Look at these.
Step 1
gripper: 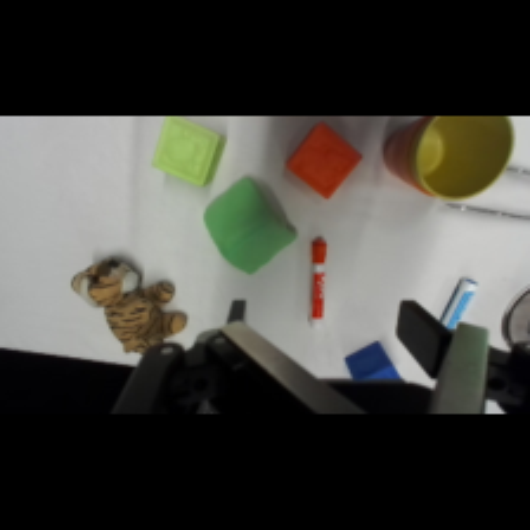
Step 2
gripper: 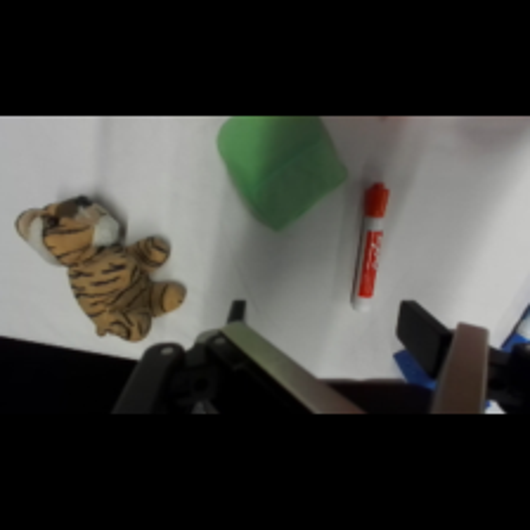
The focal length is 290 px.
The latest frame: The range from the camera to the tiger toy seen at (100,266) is 22.5 centimeters.
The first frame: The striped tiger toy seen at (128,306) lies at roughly 33.7 centimeters from the camera.
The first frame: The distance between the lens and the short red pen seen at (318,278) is 37.4 centimeters.
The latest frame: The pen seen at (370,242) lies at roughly 26.8 centimeters from the camera.
